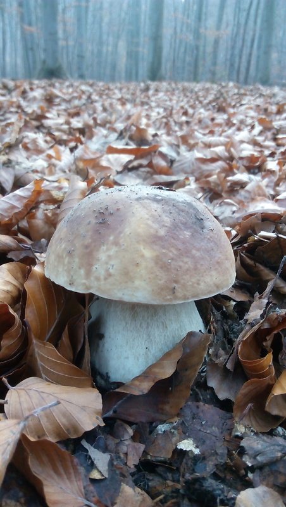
Prompt: I'm trying to figure out how much farther back the white mushroom stem at x=136, y=334 is than the mushroom at x=140, y=270. Any idea, in centimetres? Format: JSON
Response: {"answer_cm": 4.9}

Prompt: How far is the point at x=36, y=397 from where the picture was taken, in centimetres? Format: JSON
Response: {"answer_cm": 26.2}

Prompt: For this image, determine the depth of the crumpled leaf at x=161, y=389. Measure in centimetres. Format: JSON
Response: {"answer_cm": 28.9}

Prompt: Check: the point at x=129, y=203 nearer than 62 cm to camera? Format: JSON
Response: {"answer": true}

Prompt: Where along the depth axis is the point at x=101, y=348, counting from the camera, in centimetres? Format: JSON
Response: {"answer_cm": 31.3}

Prompt: Estimate the camera's range to the point at x=116, y=211. Measure in centimetres. Format: JSON
Response: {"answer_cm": 28.2}

